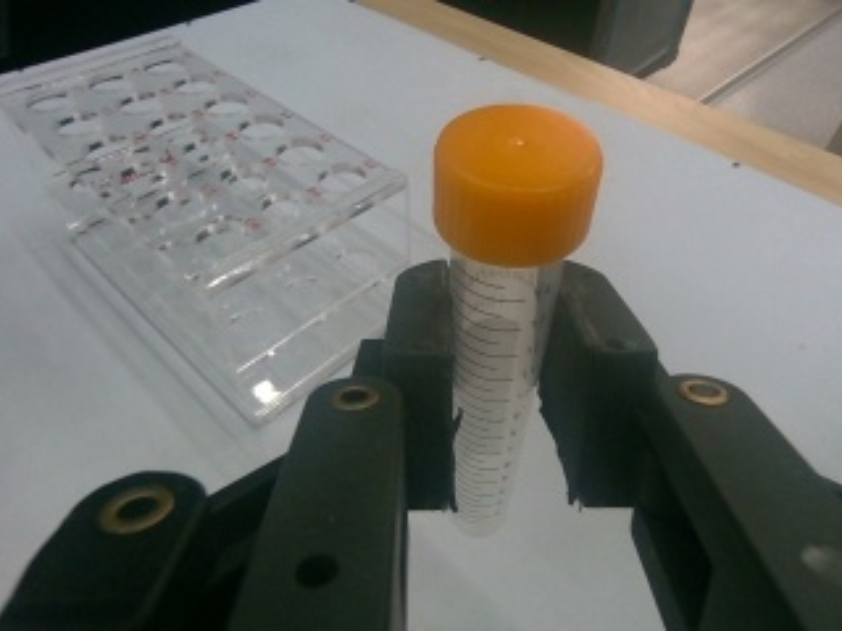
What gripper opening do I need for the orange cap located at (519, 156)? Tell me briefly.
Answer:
The orange cap located at (519, 156): about 17 millimetres.
